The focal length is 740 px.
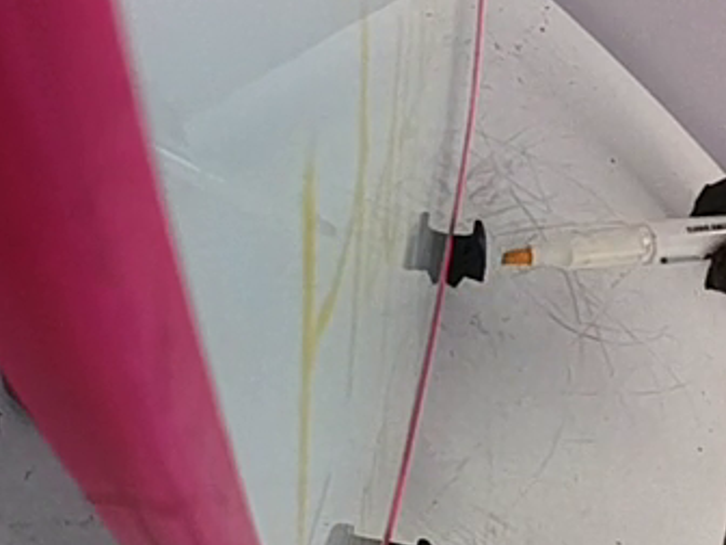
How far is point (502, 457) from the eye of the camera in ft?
1.088

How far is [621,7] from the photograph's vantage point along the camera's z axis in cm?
64.5

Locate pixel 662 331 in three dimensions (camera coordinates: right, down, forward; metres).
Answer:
(0.196, 0.039, 0.454)

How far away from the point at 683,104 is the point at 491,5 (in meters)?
0.241

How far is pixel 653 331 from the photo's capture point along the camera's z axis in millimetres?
448

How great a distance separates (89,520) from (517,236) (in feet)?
0.934

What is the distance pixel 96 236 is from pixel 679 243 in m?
0.151

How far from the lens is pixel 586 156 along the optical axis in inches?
20.27

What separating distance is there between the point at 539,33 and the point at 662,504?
38.5cm

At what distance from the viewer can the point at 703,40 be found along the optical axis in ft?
2.049

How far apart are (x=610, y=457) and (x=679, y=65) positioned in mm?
441

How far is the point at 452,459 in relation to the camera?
1.039 ft

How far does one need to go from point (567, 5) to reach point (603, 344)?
1.307ft

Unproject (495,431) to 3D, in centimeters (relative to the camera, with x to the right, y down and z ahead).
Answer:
(6.3, 7.4, 33.8)

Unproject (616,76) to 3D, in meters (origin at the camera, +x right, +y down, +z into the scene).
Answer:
(0.231, -0.173, 0.623)

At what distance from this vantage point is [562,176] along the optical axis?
483 mm

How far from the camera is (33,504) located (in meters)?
0.218

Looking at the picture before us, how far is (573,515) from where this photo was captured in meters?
0.337
